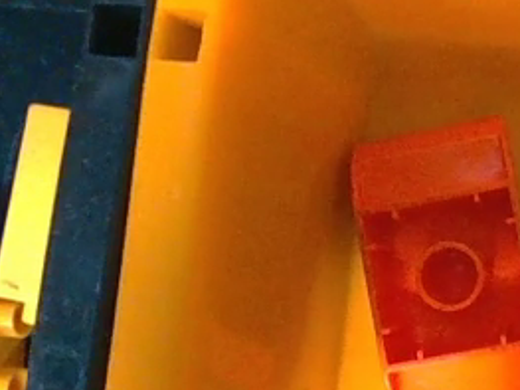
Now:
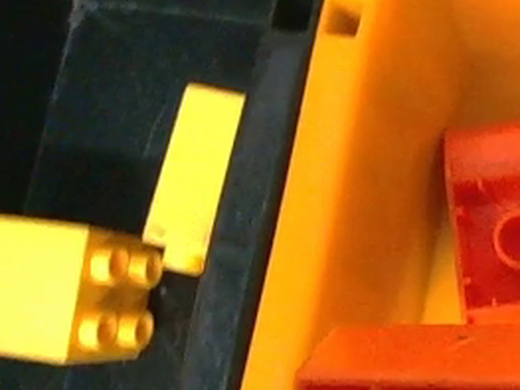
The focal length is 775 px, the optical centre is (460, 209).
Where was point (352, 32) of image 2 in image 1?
[193, 55]
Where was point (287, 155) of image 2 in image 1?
[123, 218]
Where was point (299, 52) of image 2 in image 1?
[127, 83]
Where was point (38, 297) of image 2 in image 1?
out of view
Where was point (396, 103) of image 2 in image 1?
[270, 130]
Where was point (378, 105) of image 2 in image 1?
[241, 141]
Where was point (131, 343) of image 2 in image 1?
out of view
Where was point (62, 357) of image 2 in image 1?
out of view
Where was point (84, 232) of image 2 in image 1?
out of view
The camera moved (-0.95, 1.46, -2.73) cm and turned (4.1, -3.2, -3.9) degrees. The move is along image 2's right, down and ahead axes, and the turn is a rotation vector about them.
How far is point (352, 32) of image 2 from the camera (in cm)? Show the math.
Match in image 1: (193, 55)
Lens distortion: small
Corrected for the turn = (193, 55) rotated by (-4.1, 3.2, 3.9) degrees = (252, 98)
Parallax in x = 252 - 352 = -100 px
Pixels from centre = 252 - 460 = -208 px
Depth = (focal length × move right - pixels from centre × move ahead) / parallax = (775 × (-0.95) - (-208) × (-2.73)) / (-100) = (-736.25 - 567.84) / (-100) = -1304.09 / (-100) = 13.0 cm
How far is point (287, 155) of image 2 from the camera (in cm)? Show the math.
Match in image 1: (123, 218)
Lens distortion: small
Corrected for the turn = (123, 218) rotated by (-4.1, 3.2, 3.9) degrees = (171, 252)
Parallax in x = 171 - 287 = -116 px
Pixels from centre = 171 - 460 = -289 px
Depth = (focal length × move right - pixels from centre × move ahead) / parallax = (775 × (-0.95) - (-289) × (-2.73)) / (-116) = (-736.25 - 788.97) / (-116) = -1525.22 / (-116) = 13.1 cm
